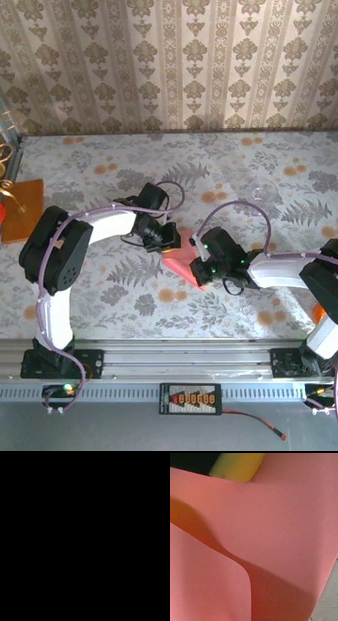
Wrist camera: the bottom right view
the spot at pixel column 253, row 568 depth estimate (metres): 0.101
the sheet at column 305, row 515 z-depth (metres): 0.099
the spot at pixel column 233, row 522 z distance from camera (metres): 0.106
